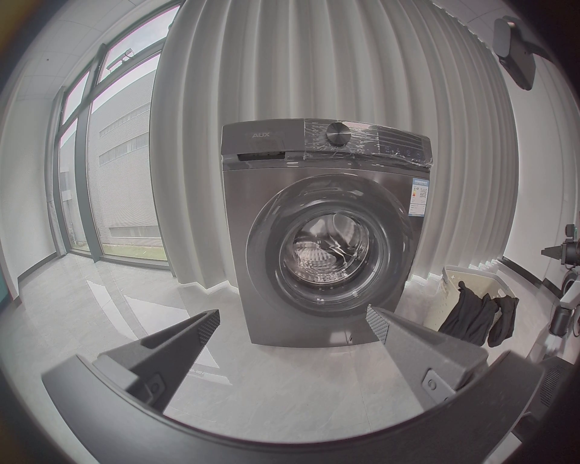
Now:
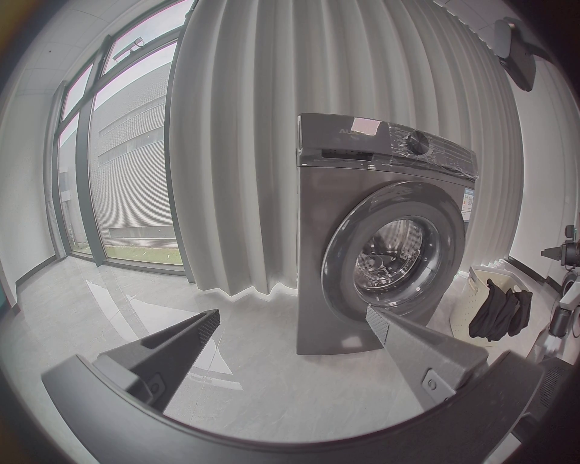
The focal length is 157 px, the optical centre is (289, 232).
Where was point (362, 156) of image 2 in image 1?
[279, 155]
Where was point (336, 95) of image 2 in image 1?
[296, 96]
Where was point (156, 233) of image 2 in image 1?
[145, 231]
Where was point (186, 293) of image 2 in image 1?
[169, 286]
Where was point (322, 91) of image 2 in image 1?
[284, 94]
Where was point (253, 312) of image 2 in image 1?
[223, 304]
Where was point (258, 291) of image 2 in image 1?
[231, 285]
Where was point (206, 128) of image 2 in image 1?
[180, 137]
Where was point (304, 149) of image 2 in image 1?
[224, 155]
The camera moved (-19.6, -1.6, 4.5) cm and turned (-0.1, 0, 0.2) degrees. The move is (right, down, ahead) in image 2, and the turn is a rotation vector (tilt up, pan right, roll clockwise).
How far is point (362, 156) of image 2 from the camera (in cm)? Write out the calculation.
Match in image 1: (279, 155)
Lens distortion: too large to triangulate
Estimated depth ≈ 31.1 cm
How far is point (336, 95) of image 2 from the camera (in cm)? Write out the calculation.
Match in image 1: (296, 96)
Lens distortion: too large to triangulate
Estimated depth ≈ 60.2 cm
